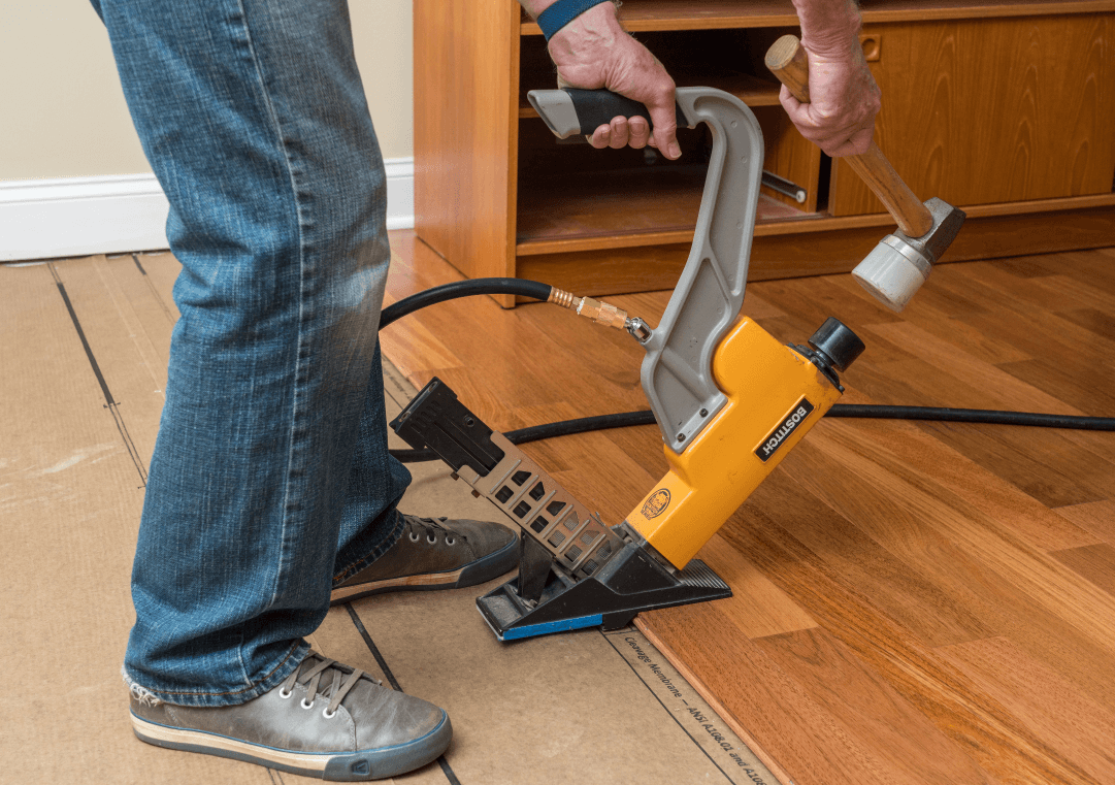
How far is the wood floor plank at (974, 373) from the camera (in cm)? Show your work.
Edges: (868, 326), (1079, 413)
Physical size ≈ 40.2 cm
Apparent size = sqrt((1079 - 868)^2 + (413 - 326)^2) = 228 px
Focal length ≈ 1040 px
Depth = focal length * physical size / apparent size = 1040 * 40.2 / 228 = 183.4 cm
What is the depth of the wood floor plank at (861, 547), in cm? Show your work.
Edges: (720, 539), (1000, 559)
Physical size ≈ 34.2 cm
Apparent size = sqrt((1000 - 720)^2 + (559 - 539)^2) = 281 px
Depth = focal length * physical size / apparent size = 1040 * 34.2 / 281 = 126.6 cm
